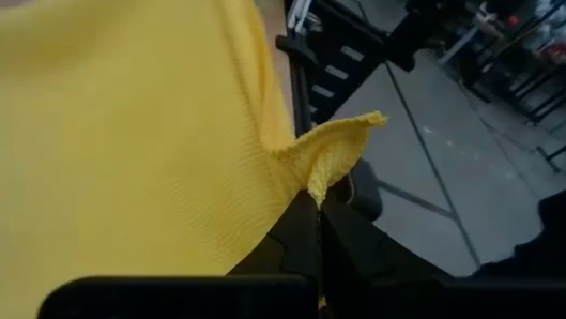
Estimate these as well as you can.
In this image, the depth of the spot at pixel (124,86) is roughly 7.6 inches.
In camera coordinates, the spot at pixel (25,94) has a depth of 7.0 inches.
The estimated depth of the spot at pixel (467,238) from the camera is 78.6 inches.
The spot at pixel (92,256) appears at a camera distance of 5.8 inches.
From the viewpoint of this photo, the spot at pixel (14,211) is 5.7 inches away.
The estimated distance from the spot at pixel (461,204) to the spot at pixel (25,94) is 95.1 inches.
